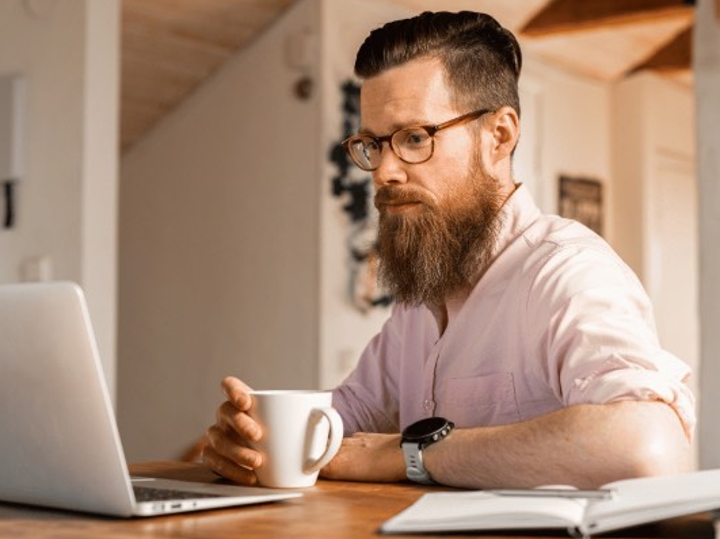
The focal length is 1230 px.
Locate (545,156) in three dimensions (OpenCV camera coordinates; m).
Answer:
(0.96, -0.58, 6.29)

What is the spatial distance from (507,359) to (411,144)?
36 cm

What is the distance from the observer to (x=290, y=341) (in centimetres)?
507

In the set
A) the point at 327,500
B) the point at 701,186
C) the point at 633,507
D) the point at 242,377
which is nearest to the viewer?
the point at 633,507

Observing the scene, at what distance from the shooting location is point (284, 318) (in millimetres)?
5105

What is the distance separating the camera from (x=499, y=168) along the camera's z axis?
6.58 ft

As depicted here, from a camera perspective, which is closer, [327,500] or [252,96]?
[327,500]

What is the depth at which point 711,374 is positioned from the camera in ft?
12.9

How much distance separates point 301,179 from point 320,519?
3926mm

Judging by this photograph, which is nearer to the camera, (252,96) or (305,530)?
(305,530)

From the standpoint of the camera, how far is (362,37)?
16.9 ft

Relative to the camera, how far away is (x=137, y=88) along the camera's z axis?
17.5ft

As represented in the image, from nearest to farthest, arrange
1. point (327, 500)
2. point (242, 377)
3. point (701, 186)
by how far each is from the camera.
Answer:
point (327, 500) → point (701, 186) → point (242, 377)

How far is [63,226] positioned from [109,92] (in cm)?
45

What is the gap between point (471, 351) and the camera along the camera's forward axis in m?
1.85

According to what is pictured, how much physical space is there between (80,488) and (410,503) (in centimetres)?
35

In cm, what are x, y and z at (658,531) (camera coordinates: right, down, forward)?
(27, 23, 109)

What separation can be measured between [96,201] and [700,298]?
6.39ft

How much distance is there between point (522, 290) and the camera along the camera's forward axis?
5.81ft

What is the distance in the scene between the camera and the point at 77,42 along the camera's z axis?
12.7ft

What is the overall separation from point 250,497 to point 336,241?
12.2 ft

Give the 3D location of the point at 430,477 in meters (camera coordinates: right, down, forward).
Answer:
(0.09, 0.26, 1.53)

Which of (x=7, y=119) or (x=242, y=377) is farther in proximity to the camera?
(x=242, y=377)
